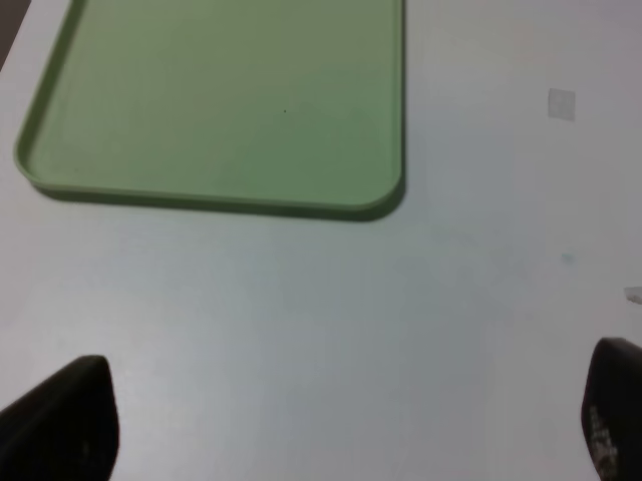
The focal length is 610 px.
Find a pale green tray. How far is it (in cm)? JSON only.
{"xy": [222, 100], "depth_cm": 45.8}
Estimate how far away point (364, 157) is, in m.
0.435
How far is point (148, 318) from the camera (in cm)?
37.5
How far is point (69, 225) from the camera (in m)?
0.406
